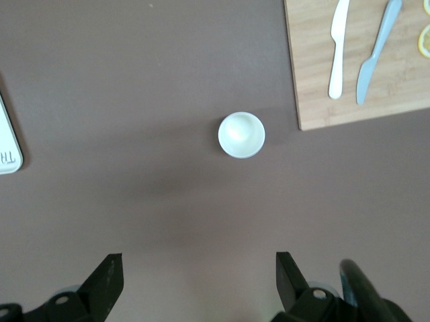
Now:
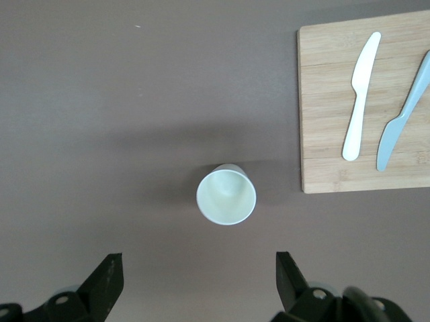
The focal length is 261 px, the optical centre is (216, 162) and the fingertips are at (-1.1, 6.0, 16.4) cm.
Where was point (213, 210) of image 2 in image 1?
[231, 148]
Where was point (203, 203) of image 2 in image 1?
[223, 142]
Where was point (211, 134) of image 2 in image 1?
[221, 91]
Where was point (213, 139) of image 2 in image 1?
[223, 95]
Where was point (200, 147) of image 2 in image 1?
[213, 102]
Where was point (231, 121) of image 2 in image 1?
[236, 77]
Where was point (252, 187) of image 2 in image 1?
[261, 123]
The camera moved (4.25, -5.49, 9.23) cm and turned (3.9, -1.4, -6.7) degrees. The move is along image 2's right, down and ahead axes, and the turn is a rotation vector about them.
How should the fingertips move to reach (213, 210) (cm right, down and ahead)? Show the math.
Match in image 1: (231, 148)
Lens distortion: small
Corrected for the turn = (231, 148) rotated by (-3.9, 1.4, 6.7) degrees = (238, 168)
Disparity in y = 168 - 210 = -42 px
Pixels from centre = 168 - 162 = 6 px
Depth = (focal length * move down - pixels from centre * move ahead) / disparity = (261 * (-5.49) - 6 * 9.23) / (-42) = (-1432.89 - 55.38) / (-42) = -1488.27 / (-42) = 35.4 cm
Right of the camera ~ -0.4 cm
Down from the camera ~ 6.7 cm
Offset = (right, down, depth) - fingertips = (-0.4, 6.7, 35.4) - (-1.1, 6.0, 16.4) = (0.7, 0.7, 19.0) cm
Is that point where the fingertips would close? no
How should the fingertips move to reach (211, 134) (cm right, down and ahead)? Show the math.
Match in image 1: (221, 91)
Lens distortion: small
Corrected for the turn = (221, 91) rotated by (-3.9, 1.4, 6.7) degrees = (234, 111)
Disparity in x = 234 - 211 = 23 px
Pixels from centre = 234 - 216 = 18 px
Depth = (focal length * move right - pixels from centre * move ahead) / disparity = (261 * 4.25 - 18 * 9.23) / 23 = (1109.25 - 166.14) / 23 = 943.11 / 23 = 41.0 cm
Right of the camera = (x - centre x) * depth / focal length = (211 - 216) * 41.0 / 261 = -0.8 cm
Down from the camera = (y - centre y) * depth / focal length = (134 - 162) * 41.0 / 261 = -4.4 cm
Offset = (right, down, depth) - fingertips = (-0.8, -4.4, 41.0) - (-1.1, 6.0, 16.4) = (0.3, -10.4, 24.6) cm
Is that point where the fingertips would close? no
